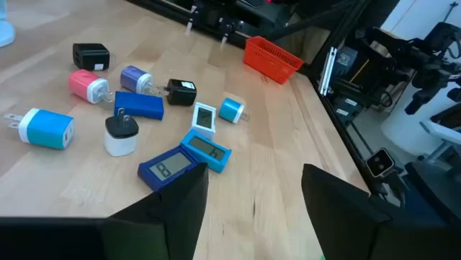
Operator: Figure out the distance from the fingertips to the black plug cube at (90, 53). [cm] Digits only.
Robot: 33.9
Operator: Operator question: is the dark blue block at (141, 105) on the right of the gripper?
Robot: nope
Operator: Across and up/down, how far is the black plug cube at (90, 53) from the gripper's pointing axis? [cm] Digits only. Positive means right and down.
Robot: -21.7, -4.8
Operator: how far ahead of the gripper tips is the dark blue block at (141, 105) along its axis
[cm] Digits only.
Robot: 21.2
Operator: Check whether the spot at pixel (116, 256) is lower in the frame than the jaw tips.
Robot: yep
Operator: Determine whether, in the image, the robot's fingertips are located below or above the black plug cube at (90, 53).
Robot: below
